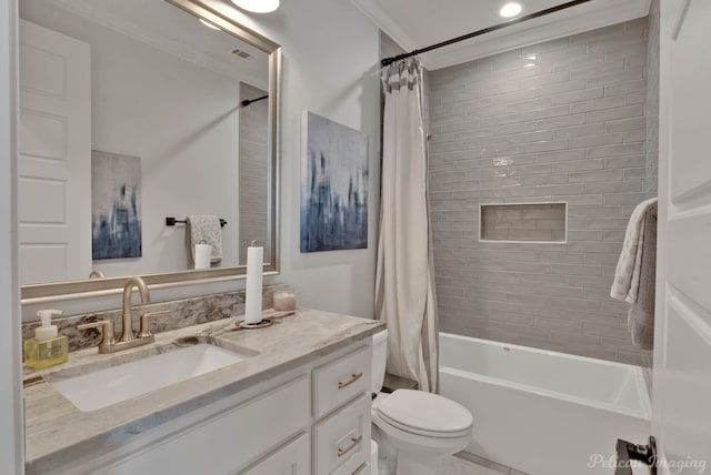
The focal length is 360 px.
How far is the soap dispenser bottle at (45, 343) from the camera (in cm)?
88.2
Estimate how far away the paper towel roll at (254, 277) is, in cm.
129.4
